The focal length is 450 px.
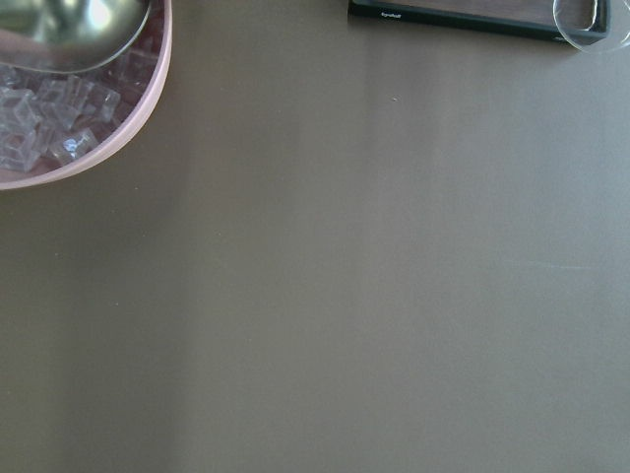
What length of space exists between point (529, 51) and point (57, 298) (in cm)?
42.7

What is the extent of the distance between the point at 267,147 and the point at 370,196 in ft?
0.300

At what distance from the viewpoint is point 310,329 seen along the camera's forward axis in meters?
0.363

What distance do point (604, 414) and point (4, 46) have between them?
511mm

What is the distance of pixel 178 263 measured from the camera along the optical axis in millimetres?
353

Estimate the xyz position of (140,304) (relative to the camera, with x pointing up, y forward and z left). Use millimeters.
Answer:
(-53, 350, 135)

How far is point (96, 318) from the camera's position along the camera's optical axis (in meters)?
0.347

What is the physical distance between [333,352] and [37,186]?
26.0 centimetres

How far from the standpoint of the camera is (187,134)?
355mm

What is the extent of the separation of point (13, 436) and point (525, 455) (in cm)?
40.5

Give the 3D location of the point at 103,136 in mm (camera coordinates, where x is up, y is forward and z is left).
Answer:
(64, 294, 137)

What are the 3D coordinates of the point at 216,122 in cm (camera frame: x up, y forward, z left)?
(8.8, 35.7, 7.8)

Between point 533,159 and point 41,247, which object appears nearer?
point 41,247

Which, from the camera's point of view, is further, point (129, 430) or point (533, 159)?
point (533, 159)

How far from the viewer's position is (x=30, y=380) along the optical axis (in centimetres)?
34.2

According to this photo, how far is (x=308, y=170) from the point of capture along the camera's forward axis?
14.31 inches

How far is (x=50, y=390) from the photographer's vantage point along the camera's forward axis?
13.53 inches

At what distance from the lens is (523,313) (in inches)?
14.93

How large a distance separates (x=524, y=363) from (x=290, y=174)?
0.814ft

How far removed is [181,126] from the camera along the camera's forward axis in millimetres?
354
